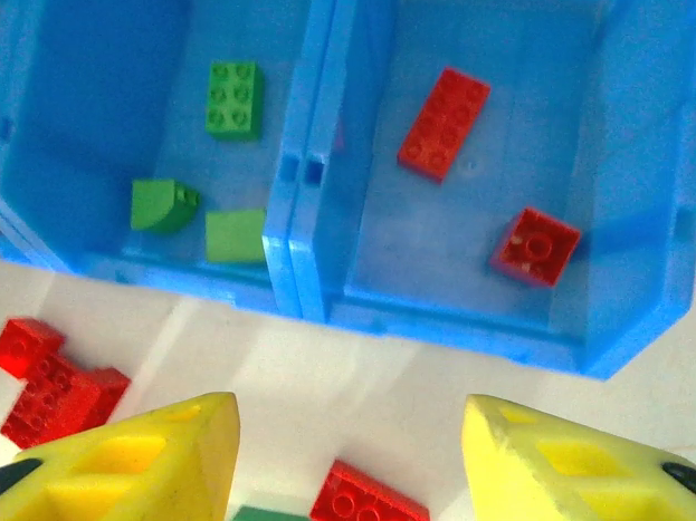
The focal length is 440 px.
Find which of point (592, 278) and point (467, 281) lies farther from the camera. Reply in plain English.
Of point (592, 278) and point (467, 281), the one farther from the camera is point (467, 281).

camera to point (503, 405) distance pls
[centimeters] A rough figure will do. Reply in plain English.
Seen from the camera, point (503, 405) lies at a depth of 9 cm.

Work out which of point (164, 231) and the single red brick at pixel (369, 504) is closer to the camera. Reply in plain English.
Looking at point (164, 231) and the single red brick at pixel (369, 504), the camera sits closer to the single red brick at pixel (369, 504).

Distance from camera to point (609, 277): does it exceed 9.8 cm?
yes

